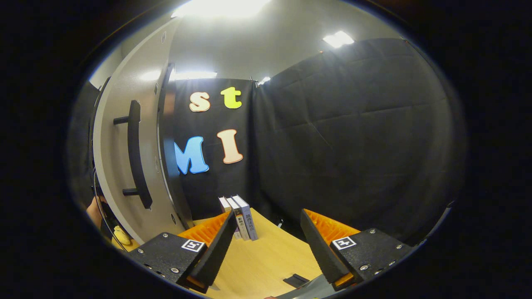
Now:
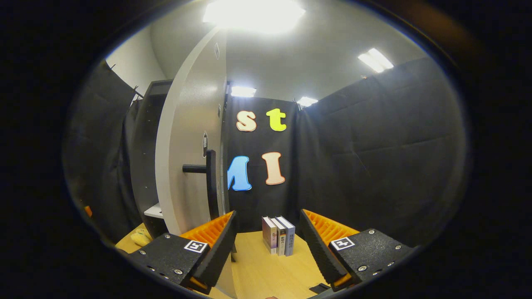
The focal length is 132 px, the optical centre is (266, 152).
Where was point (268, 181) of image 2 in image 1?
[226, 160]
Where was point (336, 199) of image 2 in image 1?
[297, 172]
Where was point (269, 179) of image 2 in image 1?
[226, 157]
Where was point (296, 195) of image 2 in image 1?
[257, 172]
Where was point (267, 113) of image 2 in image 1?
[222, 92]
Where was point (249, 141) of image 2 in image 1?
[203, 121]
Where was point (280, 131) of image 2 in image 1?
[235, 108]
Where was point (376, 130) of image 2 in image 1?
[333, 98]
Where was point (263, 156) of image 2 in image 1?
[218, 134]
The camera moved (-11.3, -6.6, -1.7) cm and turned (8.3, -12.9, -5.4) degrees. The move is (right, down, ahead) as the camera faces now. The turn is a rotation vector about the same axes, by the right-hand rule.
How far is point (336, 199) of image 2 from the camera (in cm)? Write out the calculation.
Same point in image 1: (297, 172)
Lens distortion: too large to triangulate
Depth by eye: about 74.6 cm
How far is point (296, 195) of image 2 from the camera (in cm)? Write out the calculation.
Same point in image 1: (257, 172)
Lens distortion: too large to triangulate
Depth by eye: about 104.7 cm
